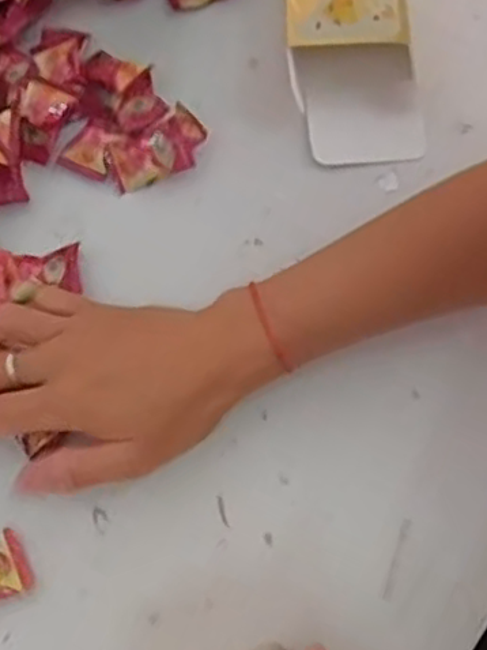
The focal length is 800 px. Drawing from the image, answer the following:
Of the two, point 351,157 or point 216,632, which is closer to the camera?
point 216,632

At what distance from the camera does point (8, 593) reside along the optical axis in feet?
1.34

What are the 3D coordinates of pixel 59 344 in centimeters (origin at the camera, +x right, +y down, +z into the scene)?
(-8.9, 0.9, 41.1)

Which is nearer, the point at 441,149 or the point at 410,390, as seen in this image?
the point at 410,390

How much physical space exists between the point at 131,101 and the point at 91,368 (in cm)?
17.8

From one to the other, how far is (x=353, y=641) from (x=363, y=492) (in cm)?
6.9

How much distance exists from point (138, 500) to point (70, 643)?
71mm

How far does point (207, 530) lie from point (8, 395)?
0.12 metres

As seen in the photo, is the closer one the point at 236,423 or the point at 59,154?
the point at 236,423

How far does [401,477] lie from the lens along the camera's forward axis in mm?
409

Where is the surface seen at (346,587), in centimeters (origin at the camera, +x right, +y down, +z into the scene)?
(5.1, 12.8, 39.6)

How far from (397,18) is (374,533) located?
28.8 centimetres

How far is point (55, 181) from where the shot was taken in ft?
1.59

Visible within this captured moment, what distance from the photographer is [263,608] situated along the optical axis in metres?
0.40

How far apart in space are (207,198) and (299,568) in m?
0.21

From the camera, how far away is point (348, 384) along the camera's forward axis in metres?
0.42

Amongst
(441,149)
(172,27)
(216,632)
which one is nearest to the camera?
(216,632)

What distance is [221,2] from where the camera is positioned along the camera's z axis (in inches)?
20.23

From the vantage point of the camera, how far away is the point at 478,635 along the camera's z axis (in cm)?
38.1

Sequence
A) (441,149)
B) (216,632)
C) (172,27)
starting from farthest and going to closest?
(172,27) > (441,149) > (216,632)

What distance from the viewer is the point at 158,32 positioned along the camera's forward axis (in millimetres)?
512

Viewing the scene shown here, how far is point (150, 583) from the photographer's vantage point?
15.98 inches

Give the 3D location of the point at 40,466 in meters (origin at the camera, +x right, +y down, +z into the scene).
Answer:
(-0.095, 0.067, 0.401)
